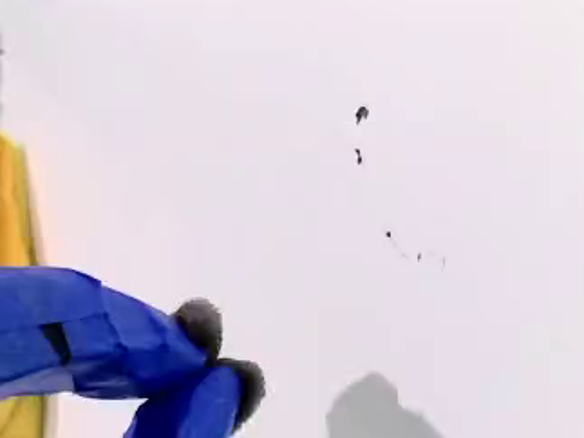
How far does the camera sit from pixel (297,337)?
approx. 16.3 centimeters
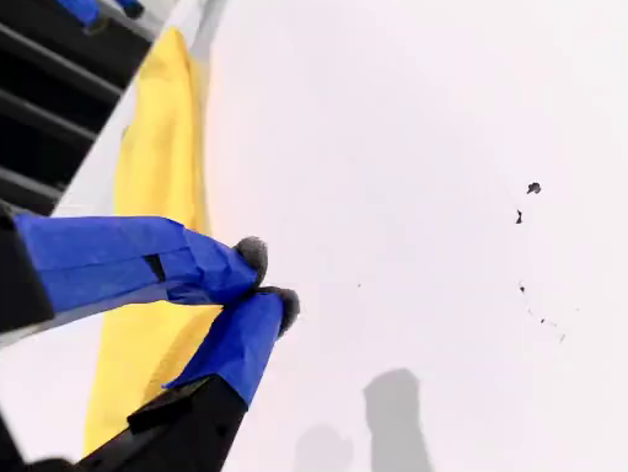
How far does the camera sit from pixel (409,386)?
approx. 15.6 centimeters
